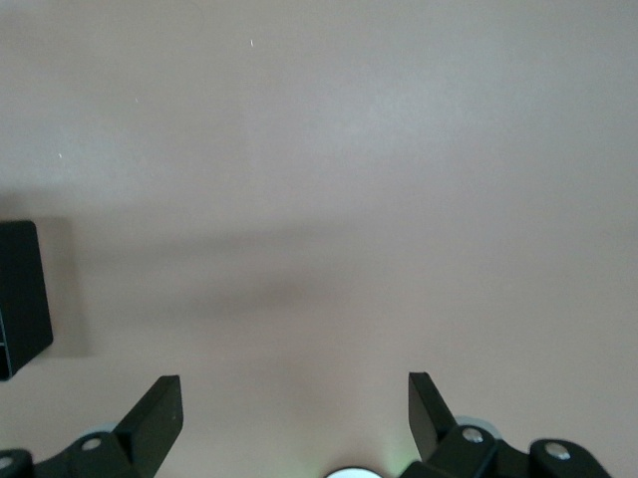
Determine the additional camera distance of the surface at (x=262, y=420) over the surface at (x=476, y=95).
roughly 4.9 in

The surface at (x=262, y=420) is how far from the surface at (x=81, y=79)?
roughly 25.1 in

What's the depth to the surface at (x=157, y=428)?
roughly 5.0 in

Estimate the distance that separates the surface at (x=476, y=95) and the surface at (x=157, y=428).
roughly 23.3 in

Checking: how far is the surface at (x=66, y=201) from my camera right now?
roughly 24.6 in

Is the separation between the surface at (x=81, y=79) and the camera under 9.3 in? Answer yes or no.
no

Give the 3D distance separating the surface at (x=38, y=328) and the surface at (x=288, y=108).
roughly 21.1 in

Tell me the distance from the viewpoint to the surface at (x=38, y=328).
roughly 24.5 in

